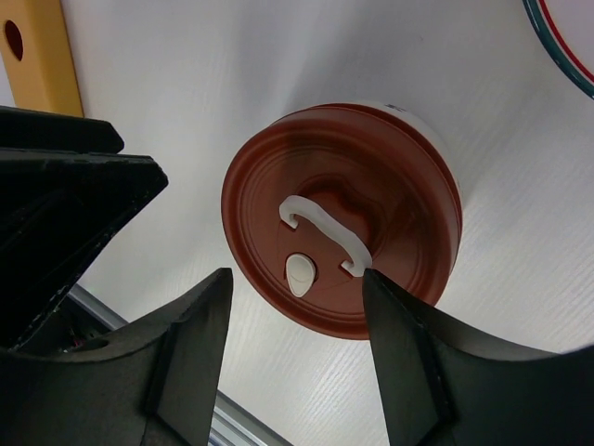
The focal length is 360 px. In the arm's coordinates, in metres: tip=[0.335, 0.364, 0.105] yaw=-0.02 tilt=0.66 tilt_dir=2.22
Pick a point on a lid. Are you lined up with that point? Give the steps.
Lid: pixel (339, 190)
Going straight down, the gripper lands at: (320, 250)
Gap right in the image ≈ 0.009 m
Gap up in the image ≈ 0.031 m
Image right, in the arm's axes = (cos(yaw), sin(yaw)) = (cos(-0.02), sin(-0.02)) = (1.000, -0.020)
Image up, in the arm's axes = (-sin(yaw), cos(yaw)) = (0.020, 1.000)
Move = gap right · image right + gap up · image up = 0.009 · (1.000, -0.020) + 0.031 · (0.020, 1.000) = (0.010, 0.031) m
Target = tip + move = (0.335, 0.364) + (0.010, 0.031) = (0.345, 0.395) m
Length of the move = √(0.010² + 0.031²) = 0.033 m
Lined up (within 0.02 m)? 0.033 ≥ 0.02, so no
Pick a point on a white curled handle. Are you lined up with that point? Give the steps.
White curled handle: pixel (295, 204)
Going straight down, the gripper lands at: (320, 250)
Gap right in the image ≈ -0.005 m
Gap up in the image ≈ 0.027 m
Image right, in the arm's axes = (cos(yaw), sin(yaw)) = (cos(-0.02), sin(-0.02)) = (1.000, -0.020)
Image up, in the arm's axes = (-sin(yaw), cos(yaw)) = (0.020, 1.000)
Move = gap right · image right + gap up · image up = -0.005 · (1.000, -0.020) + 0.027 · (0.020, 1.000) = (-0.004, 0.027) m
Target = tip + move = (0.335, 0.364) + (-0.004, 0.027) = (0.331, 0.391) m
Length of the move = √((-0.004)² + 0.027²) = 0.027 m
Lined up (within 0.02 m)? 0.027 ≥ 0.02, so no
